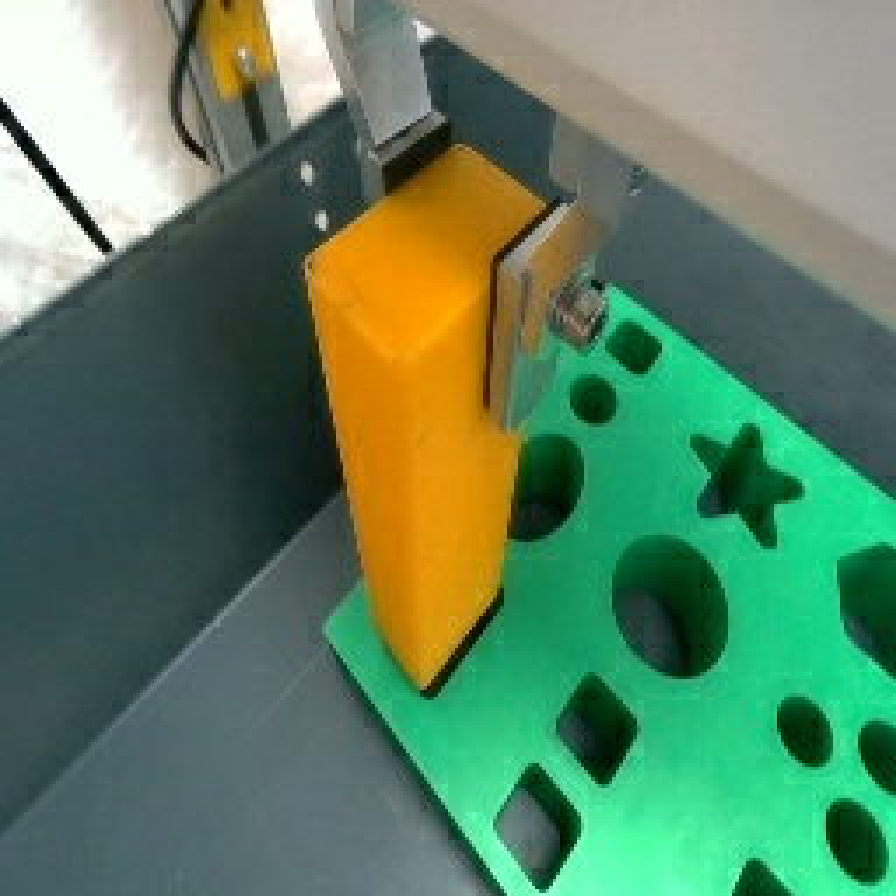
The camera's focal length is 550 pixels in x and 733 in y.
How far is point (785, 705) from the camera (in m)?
0.237
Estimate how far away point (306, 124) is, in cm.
25.6
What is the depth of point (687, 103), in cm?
6.5
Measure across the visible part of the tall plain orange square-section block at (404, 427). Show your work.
Actual size ≈ 15.0 cm
Edge pixels: (384, 638), (430, 164)
Apparent size = sqrt((430 - 384)^2 + (638 - 164)^2) = 476 px
